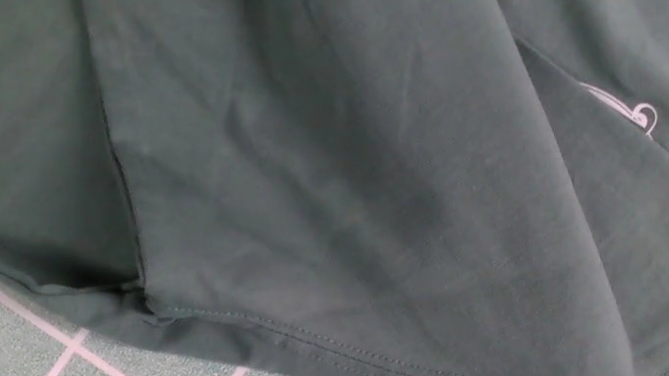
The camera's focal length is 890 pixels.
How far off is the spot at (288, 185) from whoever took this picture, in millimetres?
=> approximately 287 mm
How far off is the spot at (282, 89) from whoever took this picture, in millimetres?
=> approximately 292 mm
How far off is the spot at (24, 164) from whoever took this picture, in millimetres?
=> approximately 283 mm
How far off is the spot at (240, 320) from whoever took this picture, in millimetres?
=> approximately 276 mm
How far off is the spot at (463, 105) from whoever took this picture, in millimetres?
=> approximately 275 mm
